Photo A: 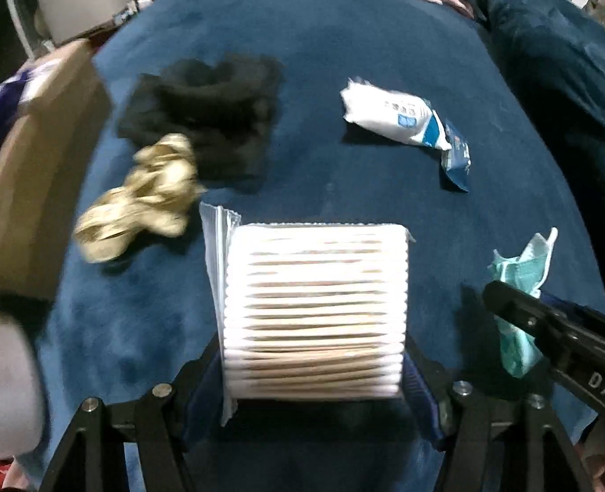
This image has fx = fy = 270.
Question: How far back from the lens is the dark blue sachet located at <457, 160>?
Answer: About 21.9 centimetres

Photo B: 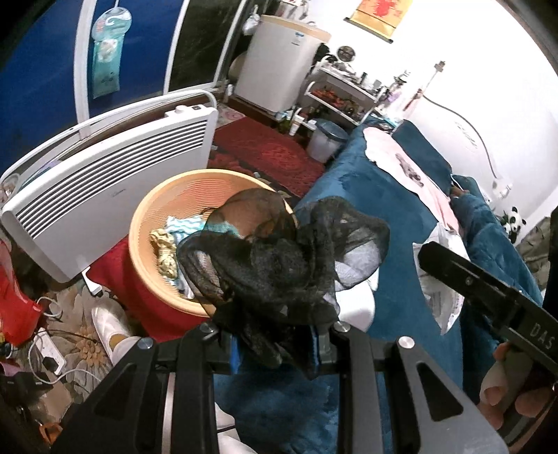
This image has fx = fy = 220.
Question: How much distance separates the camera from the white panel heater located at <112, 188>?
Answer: About 45.9 centimetres

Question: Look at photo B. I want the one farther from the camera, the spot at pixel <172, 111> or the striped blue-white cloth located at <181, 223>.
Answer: The spot at pixel <172, 111>

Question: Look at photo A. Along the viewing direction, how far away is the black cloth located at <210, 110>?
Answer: About 13.9 centimetres

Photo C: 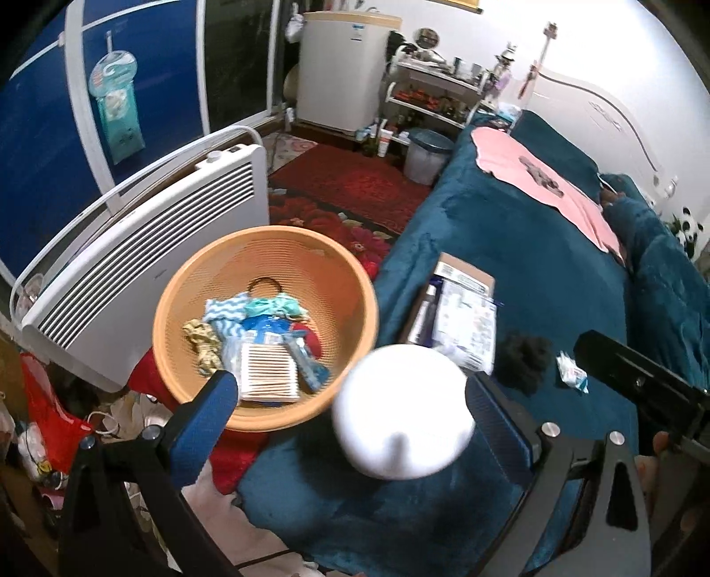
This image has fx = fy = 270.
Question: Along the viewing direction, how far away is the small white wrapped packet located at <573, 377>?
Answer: About 33.7 centimetres

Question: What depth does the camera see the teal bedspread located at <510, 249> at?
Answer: About 51.9 centimetres

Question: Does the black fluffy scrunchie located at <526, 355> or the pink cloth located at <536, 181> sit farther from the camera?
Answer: The pink cloth

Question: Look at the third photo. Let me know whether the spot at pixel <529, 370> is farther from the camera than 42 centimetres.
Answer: No

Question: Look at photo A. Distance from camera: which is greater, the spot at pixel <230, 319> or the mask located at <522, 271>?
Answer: The mask located at <522, 271>

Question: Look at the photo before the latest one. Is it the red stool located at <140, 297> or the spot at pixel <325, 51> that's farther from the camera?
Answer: The spot at pixel <325, 51>

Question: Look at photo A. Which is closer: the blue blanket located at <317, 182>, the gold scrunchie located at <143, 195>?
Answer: The gold scrunchie

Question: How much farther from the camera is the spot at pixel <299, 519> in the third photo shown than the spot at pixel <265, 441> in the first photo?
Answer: 9.1 centimetres

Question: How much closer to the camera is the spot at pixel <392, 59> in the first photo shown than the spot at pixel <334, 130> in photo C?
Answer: 120.2 centimetres

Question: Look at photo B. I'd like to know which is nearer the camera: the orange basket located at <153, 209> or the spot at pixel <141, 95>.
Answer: The orange basket located at <153, 209>

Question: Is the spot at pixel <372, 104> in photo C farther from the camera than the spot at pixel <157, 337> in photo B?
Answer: Yes

